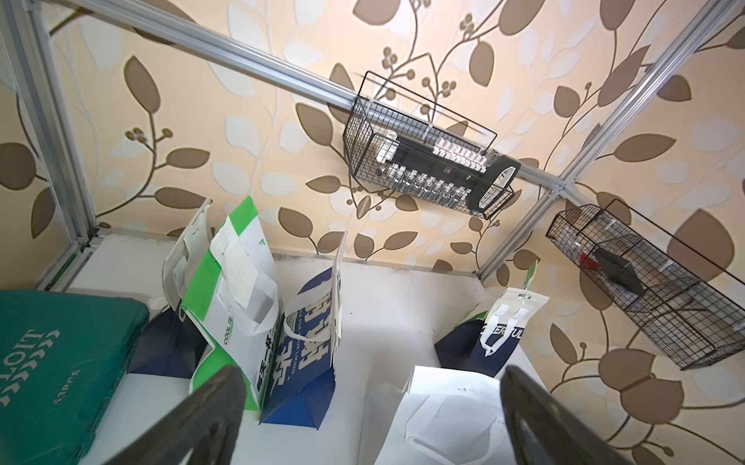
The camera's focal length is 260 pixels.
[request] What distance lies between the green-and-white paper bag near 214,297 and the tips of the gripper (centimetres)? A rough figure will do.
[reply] Roughly 29 cm.
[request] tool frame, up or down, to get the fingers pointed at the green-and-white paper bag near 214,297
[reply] Down.
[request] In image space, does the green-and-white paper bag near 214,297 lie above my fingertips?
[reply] Yes.
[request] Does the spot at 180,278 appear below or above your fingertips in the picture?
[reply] Above.
